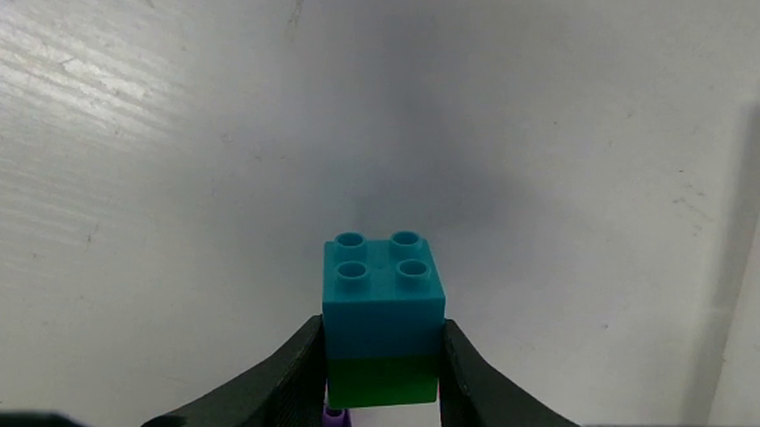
please estimate depth for the green brick
[millimetres]
142 millimeters.
